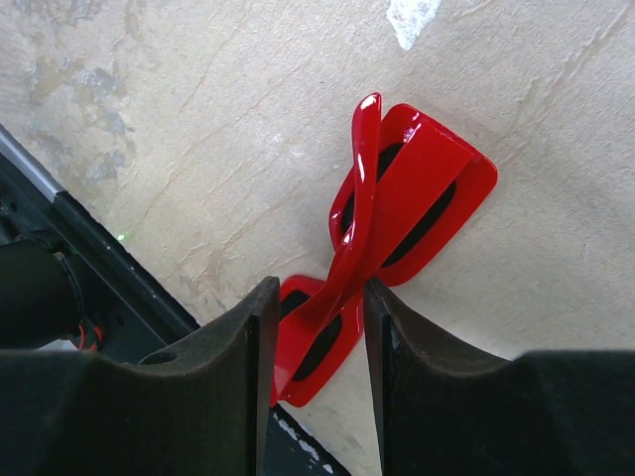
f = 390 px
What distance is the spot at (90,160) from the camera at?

I'd estimate 21.4 centimeters.

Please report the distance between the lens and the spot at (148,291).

It's roughly 22.1 centimeters from the lens.

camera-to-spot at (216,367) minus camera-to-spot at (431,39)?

-6.2 centimeters.

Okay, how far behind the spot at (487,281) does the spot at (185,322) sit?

Depth difference is 7.5 centimeters.

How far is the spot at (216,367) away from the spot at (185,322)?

Best guess: 16.5 centimeters.

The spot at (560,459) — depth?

3.2 centimeters, roughly.

